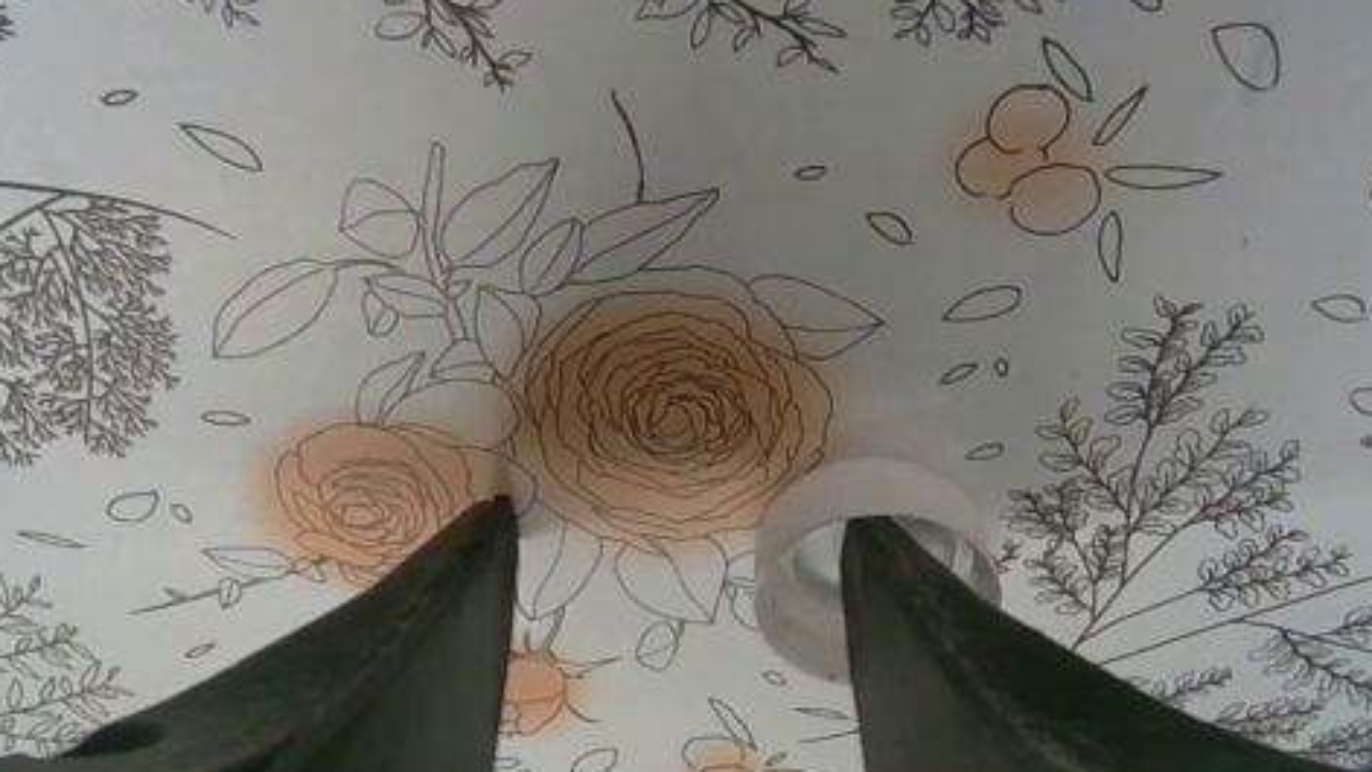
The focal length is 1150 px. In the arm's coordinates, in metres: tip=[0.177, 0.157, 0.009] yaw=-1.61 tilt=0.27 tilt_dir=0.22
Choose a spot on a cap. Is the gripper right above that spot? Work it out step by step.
Cap: pixel (817, 566)
Where the gripper would land: (678, 523)
Offset right in the image ≈ 0.018 m
Offset up in the image ≈ -0.007 m
Image right, in the arm's axes = (cos(yaw), sin(yaw)) = (cos(-1.61), sin(-1.61)) = (-0.039, -0.999)
Image up, in the arm's axes = (-sin(yaw), cos(yaw)) = (0.999, -0.039)
Move = offset right × image right + offset up × image up = 0.018 × (-0.039, -0.999) + (-0.007) × (0.999, -0.039) = (-0.008, -0.018) m
Target = tip + move = (0.177, 0.157) + (-0.008, -0.018) = (0.169, 0.139) m
Distance to move = √((-0.008)² + (-0.018)²) = 0.01970 m
Lined up (within 0.02 m)? 0.01970 < 0.02, so yes
